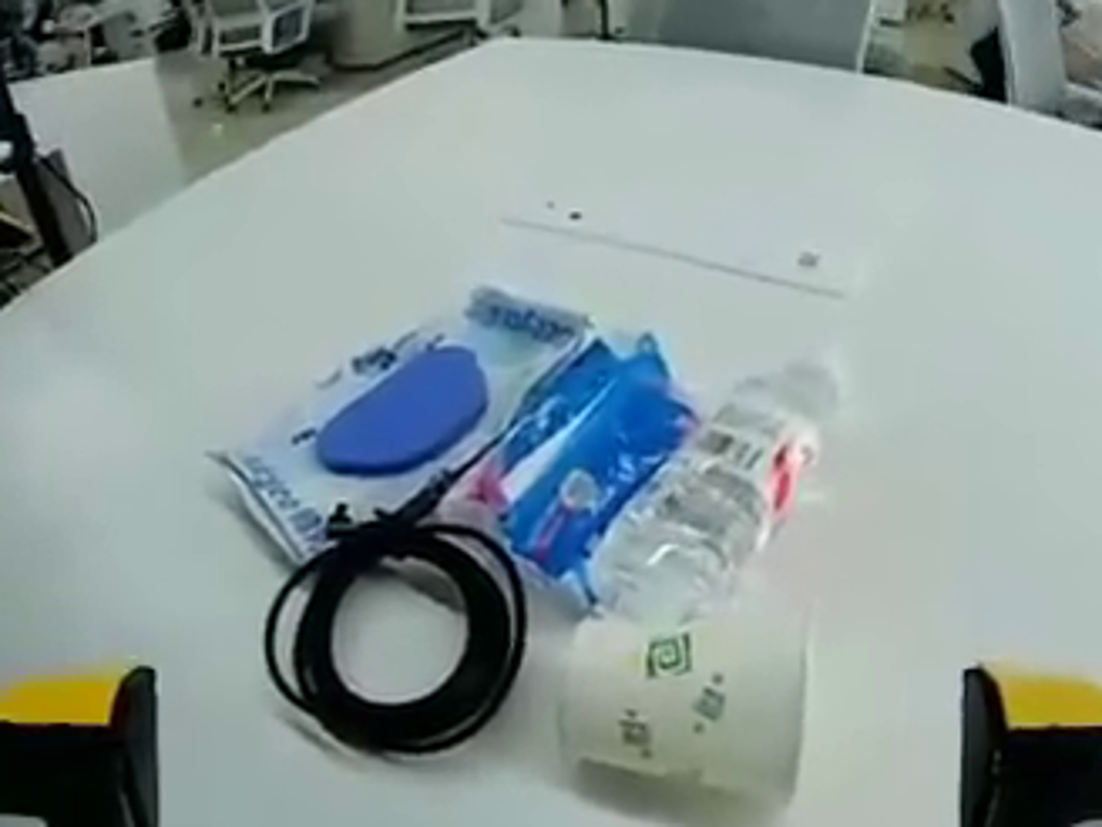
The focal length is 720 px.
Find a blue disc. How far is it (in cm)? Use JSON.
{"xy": [428, 405], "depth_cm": 41.7}
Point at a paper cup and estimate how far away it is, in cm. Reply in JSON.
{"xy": [697, 700], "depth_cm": 21.8}
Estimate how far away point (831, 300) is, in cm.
47.9
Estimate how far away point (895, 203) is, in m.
0.593
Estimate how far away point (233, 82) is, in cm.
373.1
